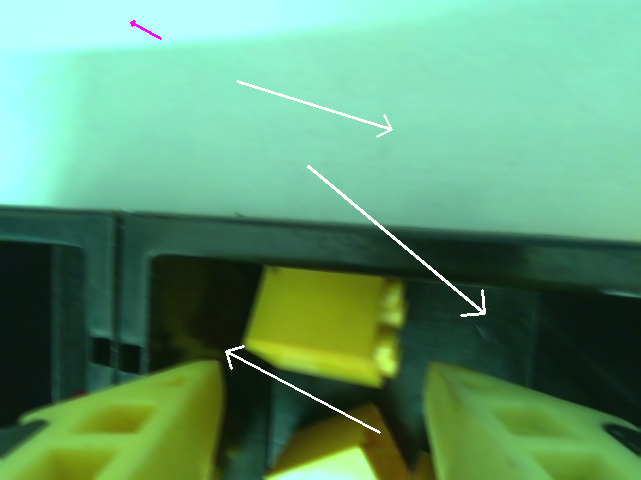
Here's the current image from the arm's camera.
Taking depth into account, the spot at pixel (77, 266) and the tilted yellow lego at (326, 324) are 5.8 inches apart.
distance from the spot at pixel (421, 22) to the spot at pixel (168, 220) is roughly 4.7 inches
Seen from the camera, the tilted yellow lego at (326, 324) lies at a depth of 4.2 inches.
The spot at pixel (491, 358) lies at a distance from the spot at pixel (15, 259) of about 8.1 inches.
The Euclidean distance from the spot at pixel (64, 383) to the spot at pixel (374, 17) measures 8.8 inches.
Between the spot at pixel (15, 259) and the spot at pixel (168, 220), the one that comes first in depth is the spot at pixel (168, 220).
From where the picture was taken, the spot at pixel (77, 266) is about 7.6 inches away.
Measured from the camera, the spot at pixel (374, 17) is 5.8 inches away.
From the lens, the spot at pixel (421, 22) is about 5.7 inches away.
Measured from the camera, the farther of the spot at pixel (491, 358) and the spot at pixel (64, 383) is the spot at pixel (64, 383).
